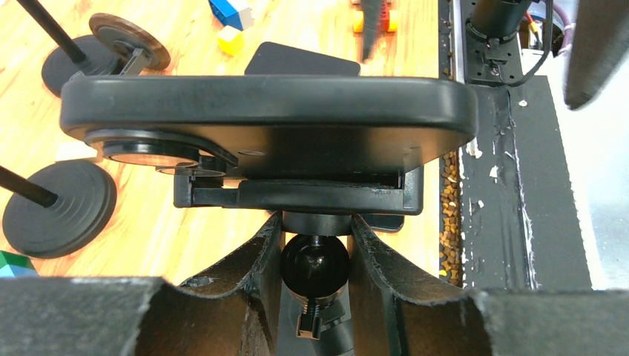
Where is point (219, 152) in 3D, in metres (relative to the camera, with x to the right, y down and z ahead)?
(-0.024, -0.007, 0.076)

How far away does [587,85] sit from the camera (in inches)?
5.03

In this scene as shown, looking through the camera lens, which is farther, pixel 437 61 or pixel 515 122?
pixel 437 61

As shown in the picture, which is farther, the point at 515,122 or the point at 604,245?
the point at 515,122

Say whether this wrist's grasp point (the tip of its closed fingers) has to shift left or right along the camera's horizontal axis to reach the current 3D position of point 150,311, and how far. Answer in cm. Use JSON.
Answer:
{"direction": "left", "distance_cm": 1.6}

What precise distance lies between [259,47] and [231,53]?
40 millimetres

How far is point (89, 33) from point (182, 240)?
0.388 metres

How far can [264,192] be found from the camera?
4.06 inches

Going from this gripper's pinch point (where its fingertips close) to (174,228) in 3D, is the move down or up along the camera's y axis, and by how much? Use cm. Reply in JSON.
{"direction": "down", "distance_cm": 3.3}

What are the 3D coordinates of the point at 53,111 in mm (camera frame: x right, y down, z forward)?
(-354, -92, 419)

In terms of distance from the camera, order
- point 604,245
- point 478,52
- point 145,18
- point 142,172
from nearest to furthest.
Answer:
point 604,245
point 142,172
point 478,52
point 145,18

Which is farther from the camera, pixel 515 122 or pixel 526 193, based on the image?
pixel 515 122

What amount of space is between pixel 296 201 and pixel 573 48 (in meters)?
0.137

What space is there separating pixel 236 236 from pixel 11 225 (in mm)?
234

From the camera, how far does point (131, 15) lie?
501mm

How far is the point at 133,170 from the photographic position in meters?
0.374

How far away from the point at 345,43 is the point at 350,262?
0.427 m

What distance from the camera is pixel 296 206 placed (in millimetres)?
107

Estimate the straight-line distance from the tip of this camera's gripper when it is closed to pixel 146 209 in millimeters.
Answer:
278

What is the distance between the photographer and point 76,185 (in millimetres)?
347

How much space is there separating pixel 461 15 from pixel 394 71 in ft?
0.469

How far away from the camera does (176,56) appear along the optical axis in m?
0.456

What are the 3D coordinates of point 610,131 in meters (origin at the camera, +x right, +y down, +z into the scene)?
(0.339, -0.058, 0.371)

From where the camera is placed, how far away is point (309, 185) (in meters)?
0.104

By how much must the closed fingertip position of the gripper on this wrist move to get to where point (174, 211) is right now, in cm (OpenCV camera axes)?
(-15.8, 1.6, 19.9)

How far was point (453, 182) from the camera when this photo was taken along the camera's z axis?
1.207 ft

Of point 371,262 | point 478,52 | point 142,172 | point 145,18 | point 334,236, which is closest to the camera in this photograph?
point 371,262
